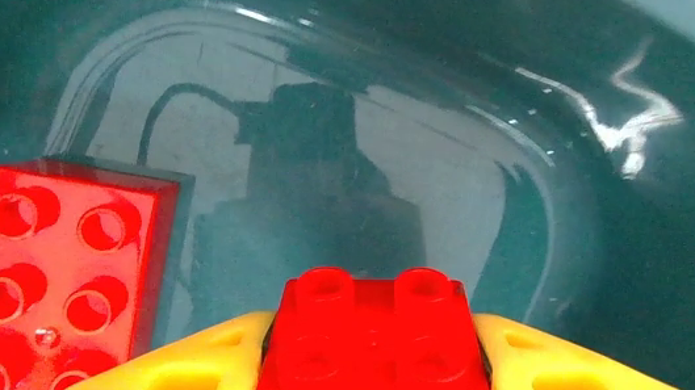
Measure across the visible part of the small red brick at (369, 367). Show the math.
Actual size ≈ 3.2 cm
Opposite edges: (260, 367), (488, 367)
Size in pixels = 488 − 260 = 228 px
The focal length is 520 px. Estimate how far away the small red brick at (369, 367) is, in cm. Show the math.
Distance = focal length × actual size / size in pixels = 520 × 3.2 / 228 = 7.3 cm
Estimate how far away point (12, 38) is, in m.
0.100
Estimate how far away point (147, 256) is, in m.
0.105
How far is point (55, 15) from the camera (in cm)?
10.2
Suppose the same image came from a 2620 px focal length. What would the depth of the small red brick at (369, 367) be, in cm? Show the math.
Distance = focal length × actual size / size in pixels = 2620 × 3.2 / 228 = 36.8 cm
